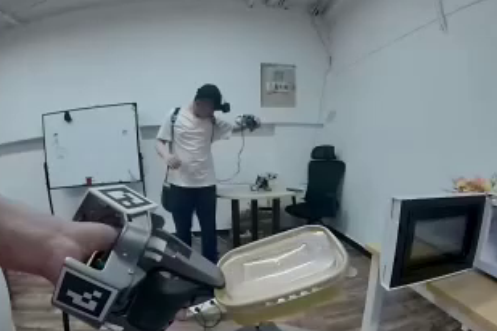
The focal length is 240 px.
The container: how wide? Around 17 centimetres across.
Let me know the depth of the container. Approximately 32 centimetres.
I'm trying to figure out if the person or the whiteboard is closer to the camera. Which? The person sits closer.
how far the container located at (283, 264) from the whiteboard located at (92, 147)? Just about 286 centimetres.
